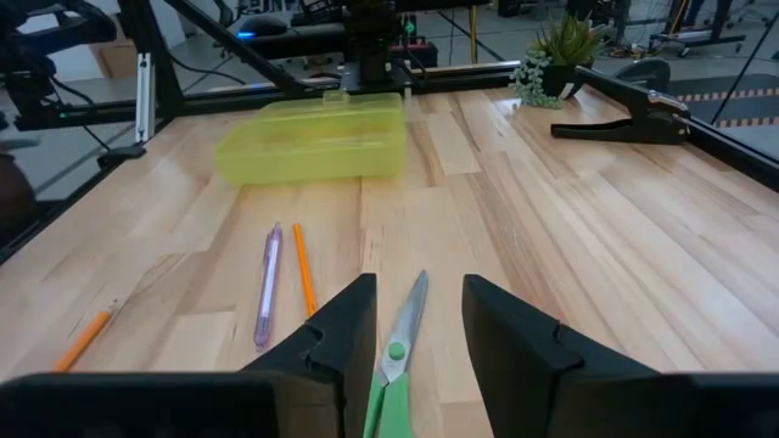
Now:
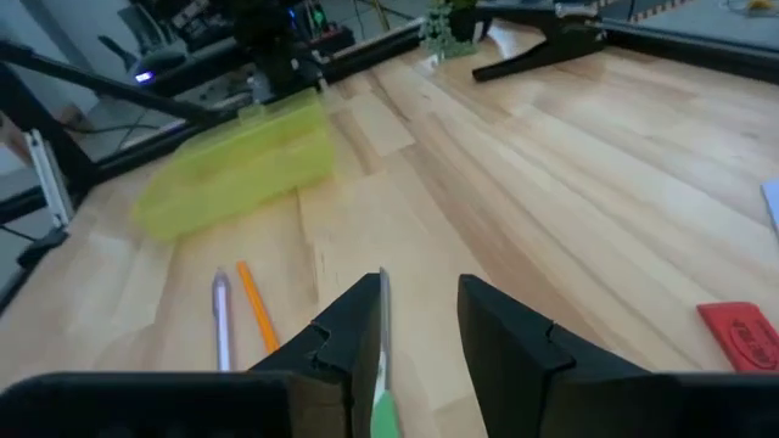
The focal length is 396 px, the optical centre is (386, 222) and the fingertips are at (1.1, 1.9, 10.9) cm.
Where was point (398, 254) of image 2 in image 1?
[442, 264]
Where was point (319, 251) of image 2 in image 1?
[370, 238]
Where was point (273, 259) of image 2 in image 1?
[326, 232]
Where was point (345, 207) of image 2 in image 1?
[402, 208]
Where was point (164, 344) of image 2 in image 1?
[214, 272]
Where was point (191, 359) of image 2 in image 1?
[236, 291]
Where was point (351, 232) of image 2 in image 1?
[402, 232]
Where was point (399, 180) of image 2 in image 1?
[458, 200]
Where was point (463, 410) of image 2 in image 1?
[469, 411]
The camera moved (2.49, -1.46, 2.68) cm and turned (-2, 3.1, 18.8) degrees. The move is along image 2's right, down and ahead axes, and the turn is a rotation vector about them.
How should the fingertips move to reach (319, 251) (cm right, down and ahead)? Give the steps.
Match in image 1: (370, 238)
Lens distortion: small
Corrected for the turn = (370, 238) rotated by (2, -3.1, -18.8) degrees = (353, 232)
Shift in x = 353 − 319 = 34 px
Pixels from centre = 353 − 386 = -33 px
Depth = (focal length × move right − pixels from centre × move ahead) ÷ shift = (396 × 2.49 − (-33) × 2.68) ÷ 34 = (986.04 − (-88.44)) ÷ 34 = 1074.48 ÷ 34 = 31.6 cm
Right of the camera = (x − centre x) × depth ÷ focal length = (319 − 386) × 31.6 ÷ 396 = -5.3 cm
Down from the camera = (y − centre y) × depth ÷ focal length = (251 − 222) × 31.6 ÷ 396 = 2.3 cm
From the fingertips = (right, down, depth) − fingertips = (-5.3, 2.3, 31.6) − (1.1, 1.9, 10.9) = (-6.4, 0.4, 20.7) cm
Would closing now pinch that exact spot? no
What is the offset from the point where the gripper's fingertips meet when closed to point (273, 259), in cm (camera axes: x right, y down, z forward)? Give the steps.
Match in image 1: (326, 232)
Lens distortion: small
Corrected for the turn = (326, 232) rotated by (2, -3.1, -18.8) degrees = (309, 241)
Shift in x = 309 − 273 = 36 px
Pixels from centre = 309 − 386 = -77 px
Depth = (focal length × move right − pixels from centre × move ahead) ÷ shift = (396 × 2.49 − (-77) × 2.68) ÷ 36 = (986.04 − (-206.36)) ÷ 36 = 1192.4 ÷ 36 = 33.1 cm
Right of the camera = (x − centre x) × depth ÷ focal length = (273 − 386) × 33.1 ÷ 396 = -9.4 cm
Down from the camera = (y − centre y) × depth ÷ focal length = (259 − 222) × 33.1 ÷ 396 = 3.1 cm
From the fingertips = (right, down, depth) − fingertips = (-9.4, 3.1, 33.1) − (1.1, 1.9, 10.9) = (-10.5, 1.2, 22.2) cm
Would closing now pinch that exact spot? no
